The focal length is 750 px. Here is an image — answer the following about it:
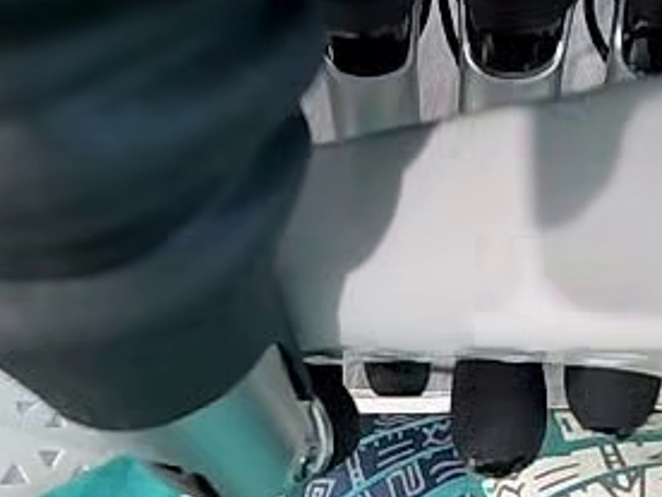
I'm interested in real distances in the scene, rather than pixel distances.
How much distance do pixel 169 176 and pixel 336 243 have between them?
28 millimetres

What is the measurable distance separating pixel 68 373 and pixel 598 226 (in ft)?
0.154

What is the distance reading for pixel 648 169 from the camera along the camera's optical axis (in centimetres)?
6.4

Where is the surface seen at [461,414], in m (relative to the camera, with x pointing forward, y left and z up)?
(0.100, -0.018, -0.022)

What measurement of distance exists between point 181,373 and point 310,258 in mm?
19

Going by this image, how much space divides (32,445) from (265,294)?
14.2cm

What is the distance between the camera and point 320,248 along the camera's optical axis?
3.18 inches

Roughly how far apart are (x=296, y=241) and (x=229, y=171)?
2.4 cm

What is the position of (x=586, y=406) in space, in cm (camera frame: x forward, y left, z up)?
(9.8, -3.5, -2.1)

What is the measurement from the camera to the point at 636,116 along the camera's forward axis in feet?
0.212

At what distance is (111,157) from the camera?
51 mm

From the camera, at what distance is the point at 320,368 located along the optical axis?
0.320ft

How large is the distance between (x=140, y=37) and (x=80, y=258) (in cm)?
1.6

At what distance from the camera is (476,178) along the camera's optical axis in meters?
0.072

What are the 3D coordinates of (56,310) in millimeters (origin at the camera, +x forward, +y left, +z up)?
(59, 20, -5)

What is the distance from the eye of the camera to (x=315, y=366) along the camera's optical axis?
0.313 feet

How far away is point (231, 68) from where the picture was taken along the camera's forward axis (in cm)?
5.3

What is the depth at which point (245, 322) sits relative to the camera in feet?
0.233
